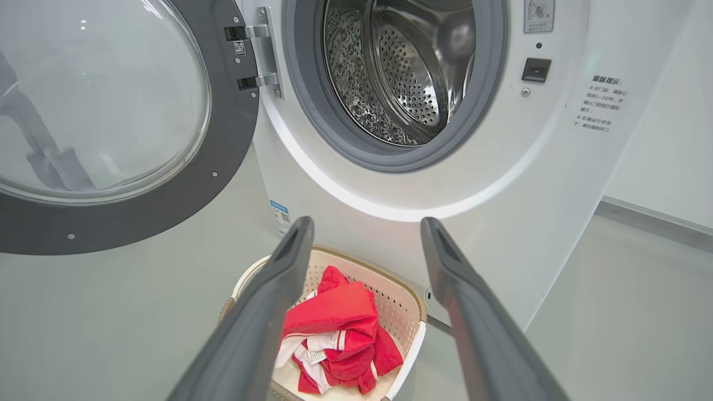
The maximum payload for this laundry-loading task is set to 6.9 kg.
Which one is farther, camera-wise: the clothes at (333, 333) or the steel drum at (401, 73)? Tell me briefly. The steel drum is the more distant one.
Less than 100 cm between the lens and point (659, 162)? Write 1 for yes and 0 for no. 1
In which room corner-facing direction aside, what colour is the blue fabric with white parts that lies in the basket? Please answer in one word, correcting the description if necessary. Red
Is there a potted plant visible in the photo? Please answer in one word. No
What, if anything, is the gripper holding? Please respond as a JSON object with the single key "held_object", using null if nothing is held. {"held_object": null}
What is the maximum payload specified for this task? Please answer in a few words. 6.9 kg
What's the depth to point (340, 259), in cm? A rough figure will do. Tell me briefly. About 50 cm.
